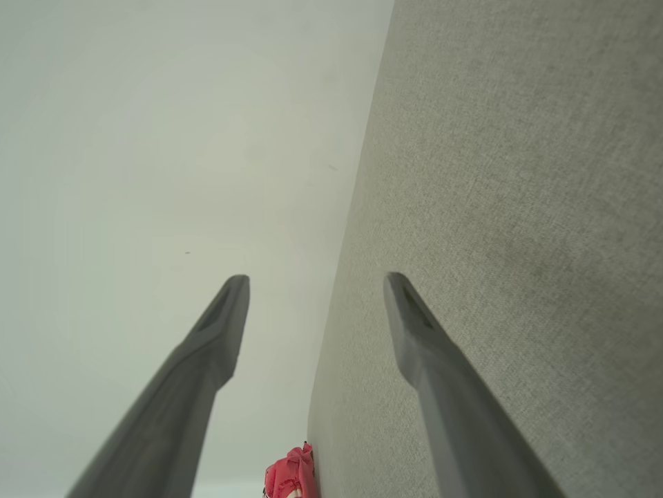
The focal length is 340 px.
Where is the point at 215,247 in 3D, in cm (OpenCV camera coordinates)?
(-21.8, -0.1, 64.0)

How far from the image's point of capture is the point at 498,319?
0.16 metres

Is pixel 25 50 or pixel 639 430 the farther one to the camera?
pixel 25 50

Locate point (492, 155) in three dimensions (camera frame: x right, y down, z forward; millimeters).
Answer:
(78, -44, 164)

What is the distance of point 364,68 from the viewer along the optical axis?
20.20 inches

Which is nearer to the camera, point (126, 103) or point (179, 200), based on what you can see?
point (126, 103)

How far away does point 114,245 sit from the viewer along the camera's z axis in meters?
0.61

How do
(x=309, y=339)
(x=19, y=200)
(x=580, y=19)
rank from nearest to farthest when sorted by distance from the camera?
(x=580, y=19) < (x=19, y=200) < (x=309, y=339)

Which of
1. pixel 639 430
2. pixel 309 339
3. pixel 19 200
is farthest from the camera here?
pixel 309 339

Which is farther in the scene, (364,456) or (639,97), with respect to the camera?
(364,456)

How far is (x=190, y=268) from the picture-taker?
65.6 centimetres

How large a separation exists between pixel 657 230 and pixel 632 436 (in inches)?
2.60

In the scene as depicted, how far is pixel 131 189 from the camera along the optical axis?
0.57 m

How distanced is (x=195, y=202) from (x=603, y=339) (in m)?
0.59

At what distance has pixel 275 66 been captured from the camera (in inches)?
19.77

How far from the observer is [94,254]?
0.62 metres

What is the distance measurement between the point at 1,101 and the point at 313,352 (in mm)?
720

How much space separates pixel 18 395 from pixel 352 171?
38.36 inches

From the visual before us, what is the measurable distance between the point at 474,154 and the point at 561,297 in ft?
0.28

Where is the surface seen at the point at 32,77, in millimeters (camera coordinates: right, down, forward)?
(-419, -241, 468)

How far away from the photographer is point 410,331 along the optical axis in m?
0.09

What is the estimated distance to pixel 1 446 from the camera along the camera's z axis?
79.6 cm

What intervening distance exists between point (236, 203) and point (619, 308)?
0.57m
